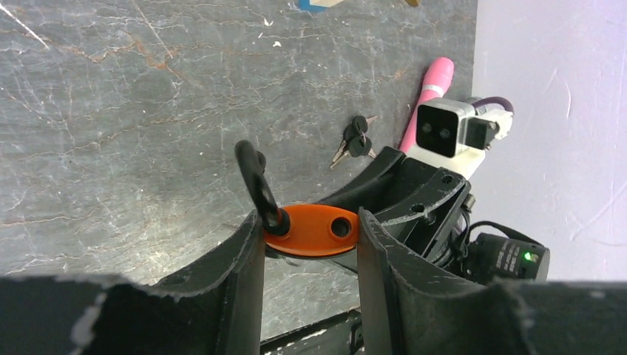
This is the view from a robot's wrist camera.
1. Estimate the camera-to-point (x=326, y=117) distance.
42.4 cm
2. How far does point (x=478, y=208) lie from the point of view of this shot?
72.7 cm
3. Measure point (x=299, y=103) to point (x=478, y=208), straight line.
53.6 cm
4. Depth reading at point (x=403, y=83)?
52.8 cm
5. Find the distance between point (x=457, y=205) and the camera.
23.4 cm
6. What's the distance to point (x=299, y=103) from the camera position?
39.4 cm
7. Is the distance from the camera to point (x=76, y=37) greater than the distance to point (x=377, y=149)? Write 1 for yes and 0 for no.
0
